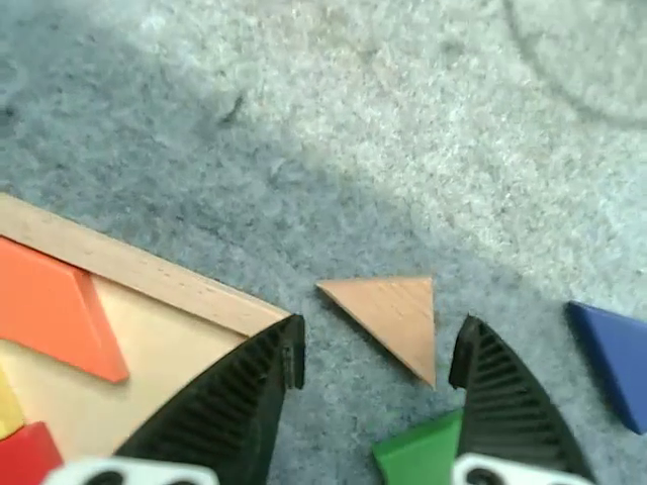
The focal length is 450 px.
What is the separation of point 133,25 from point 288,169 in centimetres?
6.2

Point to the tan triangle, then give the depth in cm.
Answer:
(394, 314), 13.6 cm

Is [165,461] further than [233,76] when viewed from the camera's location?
No

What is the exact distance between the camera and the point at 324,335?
0.145 meters

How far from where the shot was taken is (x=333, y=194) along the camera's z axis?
0.468 feet

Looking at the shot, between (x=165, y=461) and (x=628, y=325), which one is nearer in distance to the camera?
(x=165, y=461)

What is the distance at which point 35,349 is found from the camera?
131 mm

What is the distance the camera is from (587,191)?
0.148 m

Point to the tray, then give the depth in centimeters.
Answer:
(153, 276), 13.3 centimeters

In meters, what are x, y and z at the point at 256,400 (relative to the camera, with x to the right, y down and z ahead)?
(-0.016, 0.032, 0.092)

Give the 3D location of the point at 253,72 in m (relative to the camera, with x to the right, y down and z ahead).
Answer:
(-0.025, -0.052, 0.139)

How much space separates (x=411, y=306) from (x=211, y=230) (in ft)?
0.215

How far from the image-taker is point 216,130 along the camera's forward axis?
13.9 cm

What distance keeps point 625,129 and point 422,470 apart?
0.413ft

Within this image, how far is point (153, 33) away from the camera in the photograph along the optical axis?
0.137 m

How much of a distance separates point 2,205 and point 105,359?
0.052m

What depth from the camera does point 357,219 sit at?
143mm

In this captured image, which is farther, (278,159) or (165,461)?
(278,159)

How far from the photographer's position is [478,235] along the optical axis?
146mm
